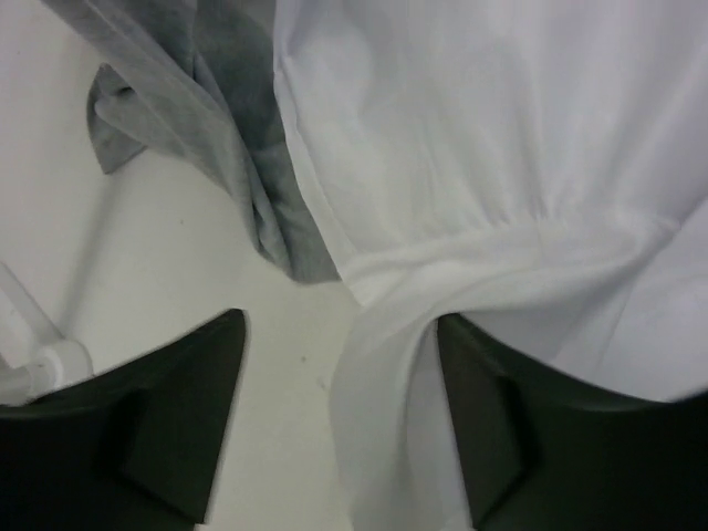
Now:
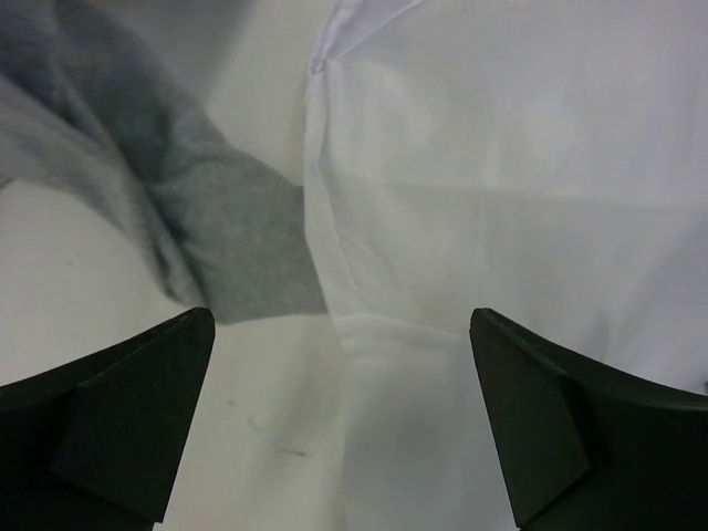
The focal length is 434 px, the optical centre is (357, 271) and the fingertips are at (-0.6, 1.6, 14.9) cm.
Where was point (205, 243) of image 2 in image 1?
[295, 206]
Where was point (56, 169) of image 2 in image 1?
[181, 128]
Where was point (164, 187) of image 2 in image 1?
[265, 153]
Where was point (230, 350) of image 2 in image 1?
[309, 309]
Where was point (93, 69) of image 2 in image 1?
[218, 52]
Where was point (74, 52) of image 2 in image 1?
[205, 37]
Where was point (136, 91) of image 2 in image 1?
[251, 70]
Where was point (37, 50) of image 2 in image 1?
[179, 19]
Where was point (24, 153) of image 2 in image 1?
[158, 113]
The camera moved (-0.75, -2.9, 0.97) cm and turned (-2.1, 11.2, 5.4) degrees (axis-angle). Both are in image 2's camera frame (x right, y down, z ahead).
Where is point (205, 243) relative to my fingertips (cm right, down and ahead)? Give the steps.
Same point in image 1: (295, 206)
Lens distortion: small
Corrected for the turn = (295, 206) rotated by (2.1, -11.2, -5.4) degrees = (197, 197)
Parallax in y = 197 - 243 = -46 px
Pixels from centre = 197 - 271 = -74 px
Depth = (focal length * move down - pixels from centre * move ahead) / parallax = (434 * (-2.9) - (-74) * 0.97) / (-46) = (-1258.6 - (-71.78)) / (-46) = -1186.82 / (-46) = 25.8 cm
Right of the camera = (x - centre x) * depth / focal length = (205 - 357) * 25.8 / 434 = -9.0 cm
Down from the camera = (y - centre y) * depth / focal length = (243 - 271) * 25.8 / 434 = -1.7 cm
Offset = (right, down, depth) - fingertips = (-9.0, -1.7, 25.8) - (-0.6, 1.6, 14.9) = (-8.4, -3.3, 10.9) cm
Is that point where the fingertips would close? no
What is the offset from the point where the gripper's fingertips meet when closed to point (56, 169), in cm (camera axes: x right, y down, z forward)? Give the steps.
Same point in image 1: (181, 128)
Lens distortion: small
Corrected for the turn = (181, 128) rotated by (2.1, -11.2, -5.4) degrees = (53, 117)
Parallax in y = 117 - 169 = -52 px
Pixels from centre = 117 - 271 = -154 px
Depth = (focal length * move down - pixels from centre * move ahead) / parallax = (434 * (-2.9) - (-154) * 0.97) / (-52) = (-1258.6 - (-149.38)) / (-52) = -1109.22 / (-52) = 21.3 cm
Right of the camera ~ -15.0 cm
Down from the camera ~ -5.0 cm
Offset = (right, down, depth) - fingertips = (-15.0, -5.0, 21.3) - (-0.6, 1.6, 14.9) = (-14.4, -6.6, 6.4) cm
Is that point where the fingertips would close? no
